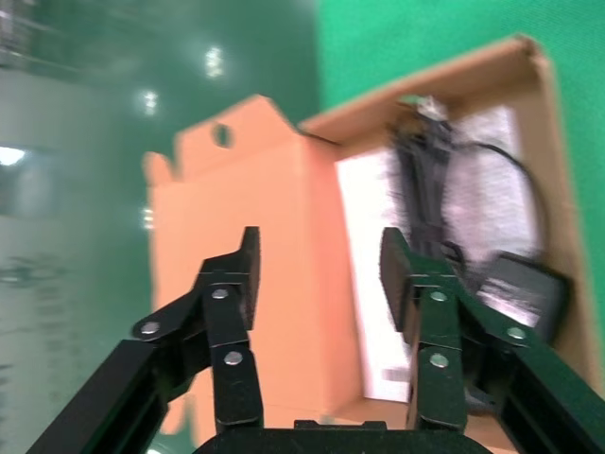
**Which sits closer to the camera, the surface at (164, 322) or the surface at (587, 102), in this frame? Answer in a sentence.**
The closer one is the surface at (164, 322).

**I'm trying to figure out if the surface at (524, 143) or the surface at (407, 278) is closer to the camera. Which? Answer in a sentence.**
It looks like the surface at (407, 278) is nearer.

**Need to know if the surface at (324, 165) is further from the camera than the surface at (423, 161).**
yes

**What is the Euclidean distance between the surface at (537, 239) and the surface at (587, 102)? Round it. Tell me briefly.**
Roughly 0.08 m.

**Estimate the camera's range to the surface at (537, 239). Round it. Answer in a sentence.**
The depth is 0.25 m.

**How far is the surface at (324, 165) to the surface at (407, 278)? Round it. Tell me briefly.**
Around 0.24 m.

